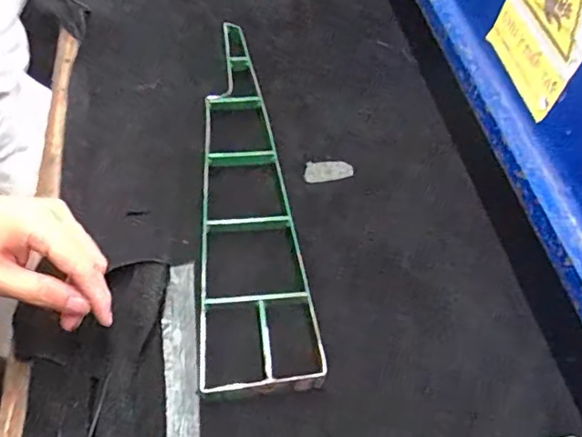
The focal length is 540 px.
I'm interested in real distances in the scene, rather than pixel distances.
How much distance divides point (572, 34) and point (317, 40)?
30.6 centimetres

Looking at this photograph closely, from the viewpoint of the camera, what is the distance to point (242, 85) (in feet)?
2.057

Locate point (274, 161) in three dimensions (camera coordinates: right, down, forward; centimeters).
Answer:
(-1.8, -6.2, 58.1)

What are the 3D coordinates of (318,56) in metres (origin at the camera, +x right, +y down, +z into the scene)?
(0.037, -0.214, 0.710)

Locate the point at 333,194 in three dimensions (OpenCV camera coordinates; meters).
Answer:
(0.045, -0.026, 0.581)

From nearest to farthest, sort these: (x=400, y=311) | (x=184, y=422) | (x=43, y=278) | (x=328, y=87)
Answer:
(x=43, y=278), (x=184, y=422), (x=400, y=311), (x=328, y=87)

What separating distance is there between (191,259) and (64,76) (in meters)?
0.339

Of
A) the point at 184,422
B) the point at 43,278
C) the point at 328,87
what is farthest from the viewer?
the point at 328,87

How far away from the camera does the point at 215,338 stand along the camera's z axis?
464 millimetres

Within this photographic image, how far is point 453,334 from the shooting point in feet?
1.639

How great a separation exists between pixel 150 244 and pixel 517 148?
0.359 meters

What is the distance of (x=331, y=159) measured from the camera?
61.2cm

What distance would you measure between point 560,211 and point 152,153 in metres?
0.419

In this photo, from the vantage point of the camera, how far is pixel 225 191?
59.4 cm

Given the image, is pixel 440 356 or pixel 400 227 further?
pixel 400 227

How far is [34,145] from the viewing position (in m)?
1.613

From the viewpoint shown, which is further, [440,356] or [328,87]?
[328,87]

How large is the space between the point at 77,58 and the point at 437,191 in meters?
0.499

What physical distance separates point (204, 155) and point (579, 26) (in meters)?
0.418

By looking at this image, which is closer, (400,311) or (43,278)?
(43,278)

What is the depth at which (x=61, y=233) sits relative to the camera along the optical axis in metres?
0.369

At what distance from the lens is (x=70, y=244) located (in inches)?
14.50

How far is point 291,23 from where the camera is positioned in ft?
2.458
